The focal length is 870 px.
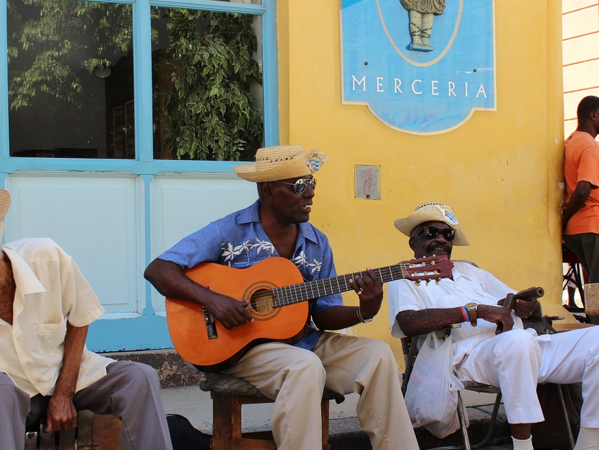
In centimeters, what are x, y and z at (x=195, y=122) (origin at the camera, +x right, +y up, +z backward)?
(-72, 71, -601)

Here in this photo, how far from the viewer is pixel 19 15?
5.52 meters

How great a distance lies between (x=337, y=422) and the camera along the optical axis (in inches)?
183

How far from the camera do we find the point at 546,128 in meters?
6.80

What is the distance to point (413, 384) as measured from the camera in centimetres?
423

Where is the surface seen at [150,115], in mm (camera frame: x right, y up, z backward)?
(-992, 730, -5765)

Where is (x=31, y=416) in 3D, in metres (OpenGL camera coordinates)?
(-1.02, -0.73, -3.26)

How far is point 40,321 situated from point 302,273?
1262mm

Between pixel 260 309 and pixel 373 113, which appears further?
pixel 373 113

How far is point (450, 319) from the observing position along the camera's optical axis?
3992 millimetres

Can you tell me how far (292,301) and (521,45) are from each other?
3839 mm

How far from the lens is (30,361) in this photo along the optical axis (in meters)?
3.21

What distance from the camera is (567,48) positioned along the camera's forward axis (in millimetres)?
11187

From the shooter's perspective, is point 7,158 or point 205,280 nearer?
point 205,280

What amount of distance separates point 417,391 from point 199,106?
278cm

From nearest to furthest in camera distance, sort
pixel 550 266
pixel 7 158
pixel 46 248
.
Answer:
pixel 46 248, pixel 7 158, pixel 550 266

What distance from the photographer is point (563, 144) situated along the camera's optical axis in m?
6.91

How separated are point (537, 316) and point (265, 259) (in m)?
1.49

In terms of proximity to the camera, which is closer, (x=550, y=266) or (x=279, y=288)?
(x=279, y=288)

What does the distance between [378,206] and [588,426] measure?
254cm

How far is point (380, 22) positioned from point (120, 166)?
2.13m

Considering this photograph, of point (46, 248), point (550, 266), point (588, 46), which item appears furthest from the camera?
point (588, 46)

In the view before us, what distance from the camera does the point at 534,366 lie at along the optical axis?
156 inches
